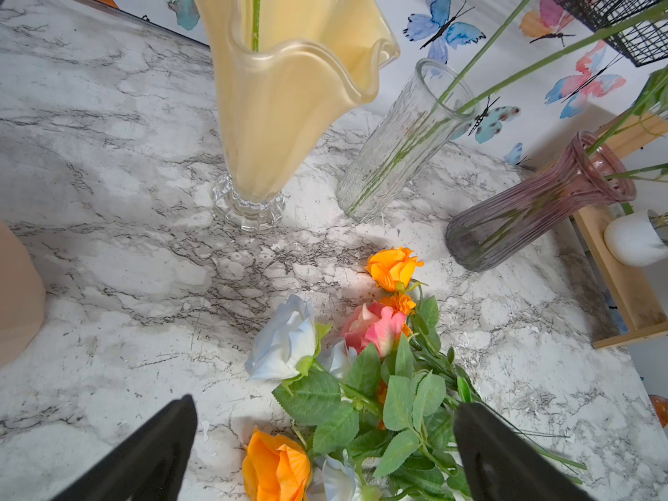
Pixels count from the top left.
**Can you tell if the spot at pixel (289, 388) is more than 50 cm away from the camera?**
No

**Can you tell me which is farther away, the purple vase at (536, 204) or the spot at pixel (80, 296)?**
purple vase at (536, 204)

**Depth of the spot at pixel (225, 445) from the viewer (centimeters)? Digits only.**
25.3

